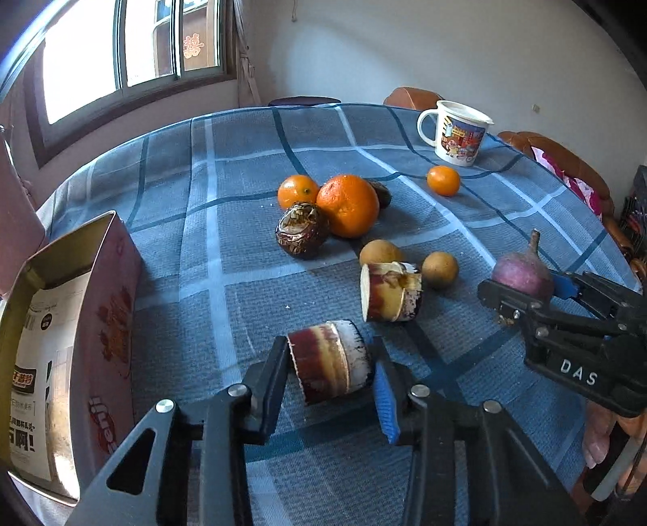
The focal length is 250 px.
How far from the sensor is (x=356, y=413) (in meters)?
0.105

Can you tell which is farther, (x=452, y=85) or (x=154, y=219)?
(x=452, y=85)

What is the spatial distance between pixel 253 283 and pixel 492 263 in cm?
18.8

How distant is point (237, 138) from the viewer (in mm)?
294

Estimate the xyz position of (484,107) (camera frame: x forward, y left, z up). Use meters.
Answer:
(1.681, -1.606, 1.735)

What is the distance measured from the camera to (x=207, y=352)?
0.120 meters

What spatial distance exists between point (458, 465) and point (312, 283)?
13.8 centimetres

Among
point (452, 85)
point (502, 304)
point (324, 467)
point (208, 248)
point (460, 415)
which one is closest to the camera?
point (460, 415)

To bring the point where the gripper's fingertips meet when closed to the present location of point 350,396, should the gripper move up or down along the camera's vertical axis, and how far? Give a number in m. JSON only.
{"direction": "down", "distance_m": 0.022}

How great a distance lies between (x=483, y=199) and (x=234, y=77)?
2.362 metres

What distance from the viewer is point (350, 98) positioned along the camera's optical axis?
1.950 m

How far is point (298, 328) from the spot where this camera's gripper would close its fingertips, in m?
0.017

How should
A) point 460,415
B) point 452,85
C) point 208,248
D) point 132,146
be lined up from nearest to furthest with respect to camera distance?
point 460,415 < point 208,248 < point 132,146 < point 452,85

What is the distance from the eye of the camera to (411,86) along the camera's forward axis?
173.9 cm

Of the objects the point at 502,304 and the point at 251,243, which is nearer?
the point at 502,304

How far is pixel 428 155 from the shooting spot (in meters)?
0.354

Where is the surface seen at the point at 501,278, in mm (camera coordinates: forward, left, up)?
(136, -117, 1)

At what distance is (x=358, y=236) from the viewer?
19.2cm

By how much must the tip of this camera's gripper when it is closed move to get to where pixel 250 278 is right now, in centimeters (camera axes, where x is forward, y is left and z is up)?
(2.6, 4.8, 3.5)

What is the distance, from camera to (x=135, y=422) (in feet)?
0.287

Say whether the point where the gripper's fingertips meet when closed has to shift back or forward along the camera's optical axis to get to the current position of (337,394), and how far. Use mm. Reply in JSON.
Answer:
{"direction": "back", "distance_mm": 37}

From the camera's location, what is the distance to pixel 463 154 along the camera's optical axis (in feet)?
1.067

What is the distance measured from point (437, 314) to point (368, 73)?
2.526 meters

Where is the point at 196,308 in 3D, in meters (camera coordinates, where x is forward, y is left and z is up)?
(0.139, 0.080, -0.018)

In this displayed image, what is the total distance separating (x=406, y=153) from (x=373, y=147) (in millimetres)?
54

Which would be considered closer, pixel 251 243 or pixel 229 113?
pixel 251 243

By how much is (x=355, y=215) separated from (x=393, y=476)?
15.9 cm
